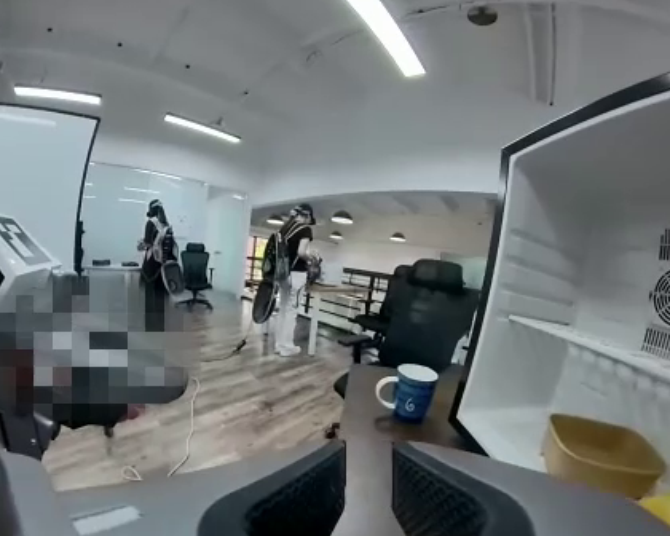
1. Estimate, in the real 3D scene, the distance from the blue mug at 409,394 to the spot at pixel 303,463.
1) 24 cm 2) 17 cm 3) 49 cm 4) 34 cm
4)
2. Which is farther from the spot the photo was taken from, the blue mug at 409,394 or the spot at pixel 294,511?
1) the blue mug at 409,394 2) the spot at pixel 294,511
1)
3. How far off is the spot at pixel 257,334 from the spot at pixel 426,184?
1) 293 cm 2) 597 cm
1)
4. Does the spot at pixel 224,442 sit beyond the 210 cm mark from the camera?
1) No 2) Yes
1)
